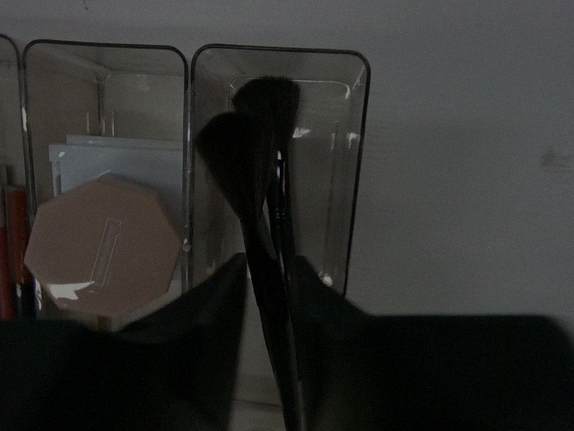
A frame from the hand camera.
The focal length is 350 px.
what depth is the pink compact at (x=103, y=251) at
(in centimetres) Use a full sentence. From where the picture was taken, the pink compact at (x=103, y=251) is about 16.2 centimeters away.
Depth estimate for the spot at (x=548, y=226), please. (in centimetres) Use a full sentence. The z-distance from the camera to the spot at (x=548, y=226) is 21.2 centimeters.
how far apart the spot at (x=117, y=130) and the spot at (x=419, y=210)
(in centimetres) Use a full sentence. Measured in 3D, the distance from the spot at (x=117, y=130) to the spot at (x=419, y=210) is 19.7 centimeters.
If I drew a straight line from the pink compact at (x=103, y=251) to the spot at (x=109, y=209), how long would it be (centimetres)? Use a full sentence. A straight line from the pink compact at (x=103, y=251) to the spot at (x=109, y=209) would be 2.0 centimeters long.
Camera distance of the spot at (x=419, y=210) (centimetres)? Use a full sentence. The z-distance from the camera to the spot at (x=419, y=210) is 21.6 centimeters.
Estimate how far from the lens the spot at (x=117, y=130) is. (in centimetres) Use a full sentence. From the viewpoint of this photo, the spot at (x=117, y=130) is 22.2 centimeters away.
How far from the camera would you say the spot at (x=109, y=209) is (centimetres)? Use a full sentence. The camera is separated from the spot at (x=109, y=209) by 16.0 centimeters.
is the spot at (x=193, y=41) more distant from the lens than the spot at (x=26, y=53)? yes
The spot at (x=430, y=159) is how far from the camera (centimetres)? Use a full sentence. The distance from the camera to the spot at (x=430, y=159) is 21.0 centimeters.
